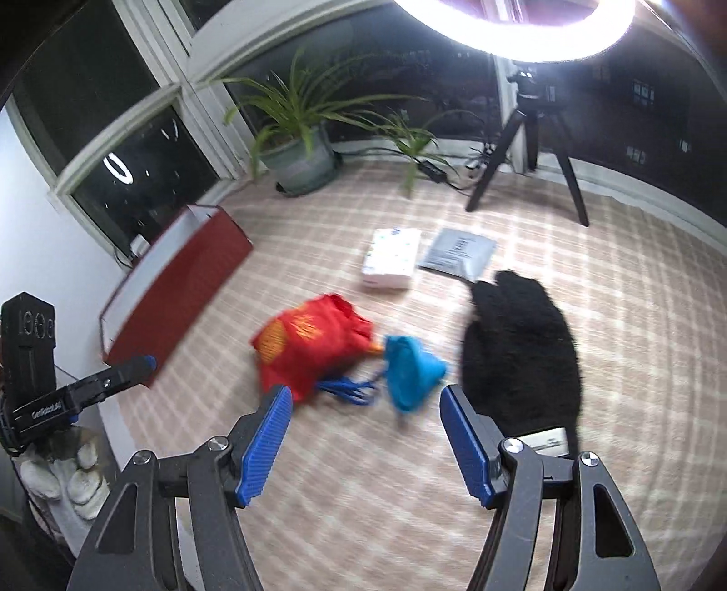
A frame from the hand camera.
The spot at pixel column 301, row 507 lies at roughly 20.6 cm from the camera.
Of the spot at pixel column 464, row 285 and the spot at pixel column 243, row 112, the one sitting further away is the spot at pixel column 243, row 112.
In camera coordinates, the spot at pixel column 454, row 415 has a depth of 9.7 cm.
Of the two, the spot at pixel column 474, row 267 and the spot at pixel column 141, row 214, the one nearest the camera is the spot at pixel column 474, row 267.
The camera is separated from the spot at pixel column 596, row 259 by 24.0 cm.
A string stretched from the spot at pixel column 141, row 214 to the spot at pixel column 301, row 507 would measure 73.2 cm.
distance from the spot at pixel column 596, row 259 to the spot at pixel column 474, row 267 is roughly 16.0 cm
